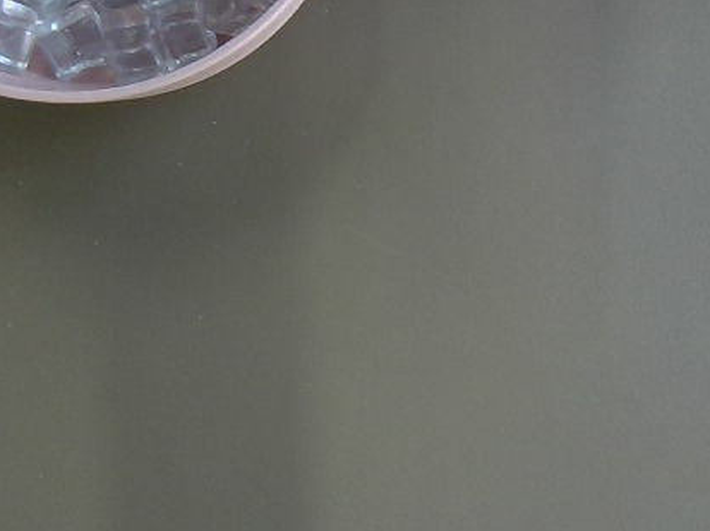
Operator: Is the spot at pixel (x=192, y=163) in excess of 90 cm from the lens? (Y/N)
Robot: N.
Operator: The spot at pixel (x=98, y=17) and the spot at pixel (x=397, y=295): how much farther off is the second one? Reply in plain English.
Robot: By about 4.7 cm.
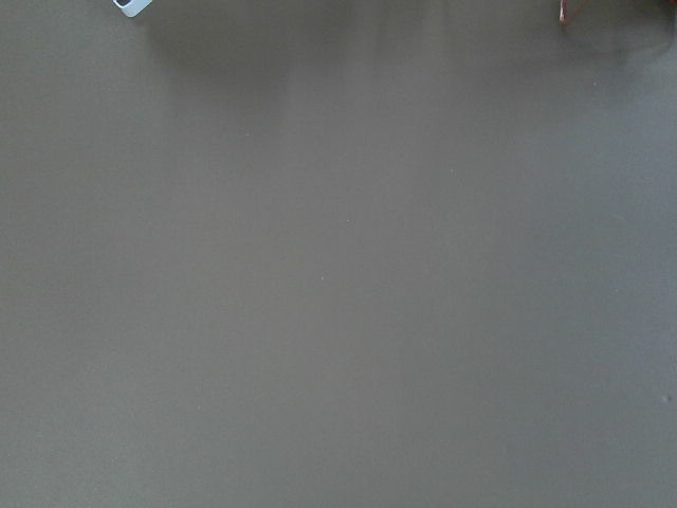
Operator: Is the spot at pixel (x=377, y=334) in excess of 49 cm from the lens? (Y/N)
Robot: N.
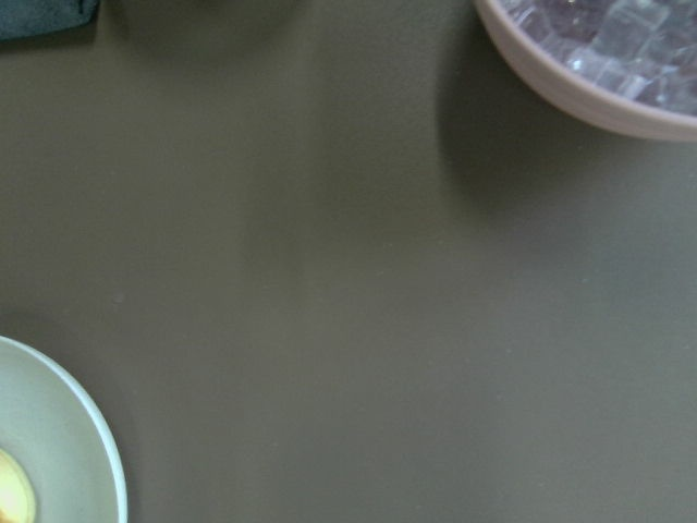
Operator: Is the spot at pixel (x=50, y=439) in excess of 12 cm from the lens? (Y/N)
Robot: Y.
